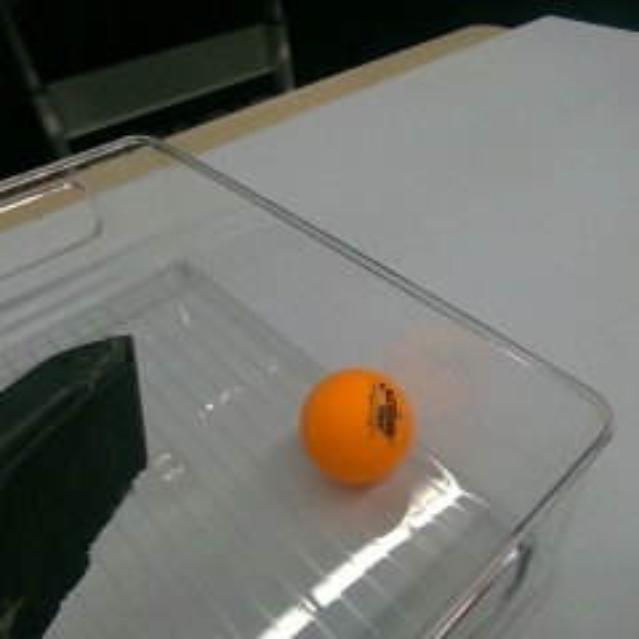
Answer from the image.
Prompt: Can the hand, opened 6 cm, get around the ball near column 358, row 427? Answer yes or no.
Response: Yes

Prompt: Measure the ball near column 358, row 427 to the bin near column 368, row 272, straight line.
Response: 5 cm

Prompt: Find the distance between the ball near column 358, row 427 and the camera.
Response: 19 cm

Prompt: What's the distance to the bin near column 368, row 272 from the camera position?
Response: 20 cm

